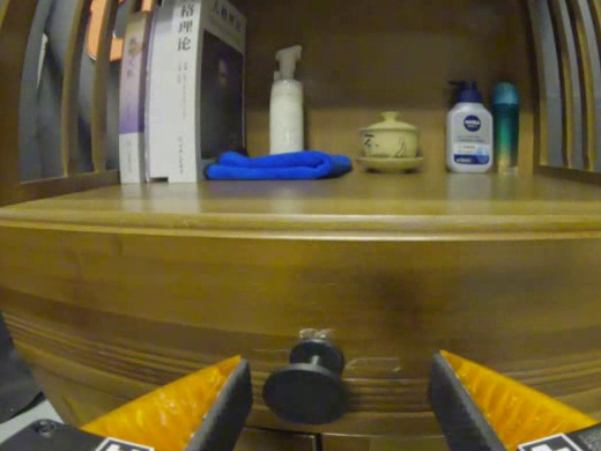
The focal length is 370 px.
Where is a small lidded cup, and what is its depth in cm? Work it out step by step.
Pixel: (390, 140)
Edges: (361, 142), (418, 142)
Apparent size = 418 - 361 = 57 px
True size: about 7.0 cm
Distance = focal length * true size / apparent size = 370 * 7.0 / 57 = 45.4 cm
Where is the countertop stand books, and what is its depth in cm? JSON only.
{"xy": [186, 82], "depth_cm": 34.6}
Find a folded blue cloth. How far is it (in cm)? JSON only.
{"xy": [279, 165], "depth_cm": 37.9}
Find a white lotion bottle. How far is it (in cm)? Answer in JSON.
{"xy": [469, 128], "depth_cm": 46.0}
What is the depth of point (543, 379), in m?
0.168
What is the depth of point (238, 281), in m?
0.172
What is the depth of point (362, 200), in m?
0.221
